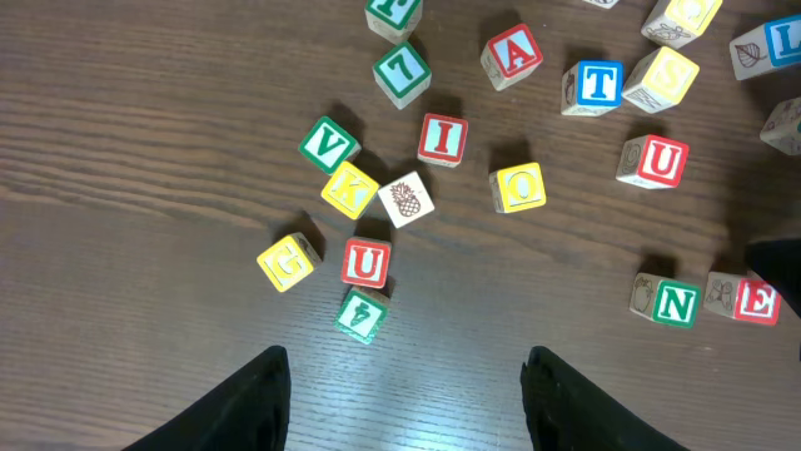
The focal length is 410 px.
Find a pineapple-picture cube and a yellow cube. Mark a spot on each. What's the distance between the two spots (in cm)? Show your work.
Pineapple-picture cube: pixel (404, 196), depth ≈ 27.8 cm
Yellow cube: pixel (288, 261), depth ≈ 28.1 cm
Gap in the image plane ≈ 9.2 cm
Depth gap = 28.1 − 27.8 = 0.3 cm
Distance = √(gap in the image plane² + depth gap²) = √(9.2² + 0.3²) = 9.2 cm
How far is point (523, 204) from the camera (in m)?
0.278
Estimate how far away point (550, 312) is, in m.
0.312
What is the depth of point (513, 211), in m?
0.278
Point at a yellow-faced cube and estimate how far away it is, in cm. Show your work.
Position in the image: (352, 188)
Edge pixels: (332, 177), (368, 204)
Size in the image = √((368 − 332)² + (204 − 177)²) = 45 px
True size ≈ 3.1 cm
Distance = focal length × true size / size in the image = 410 × 3.1 / 45 = 28.2 cm
